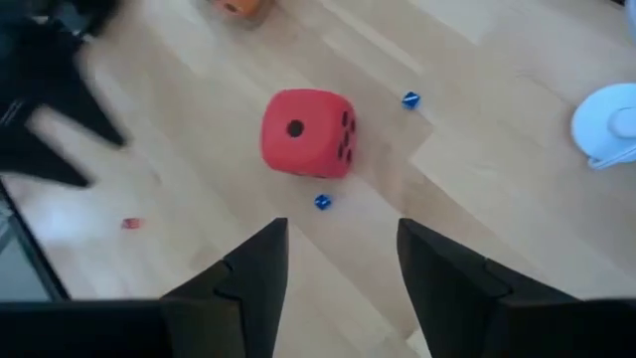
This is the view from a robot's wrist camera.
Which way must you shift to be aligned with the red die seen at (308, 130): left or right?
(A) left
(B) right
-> A
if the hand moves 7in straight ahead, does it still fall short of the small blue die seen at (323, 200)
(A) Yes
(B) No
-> A
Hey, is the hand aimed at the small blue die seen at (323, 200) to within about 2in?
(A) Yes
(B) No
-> B
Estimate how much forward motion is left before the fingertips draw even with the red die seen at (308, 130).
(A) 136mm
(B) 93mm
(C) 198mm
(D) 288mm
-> C
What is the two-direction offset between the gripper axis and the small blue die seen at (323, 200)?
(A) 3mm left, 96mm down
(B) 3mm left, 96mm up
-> A
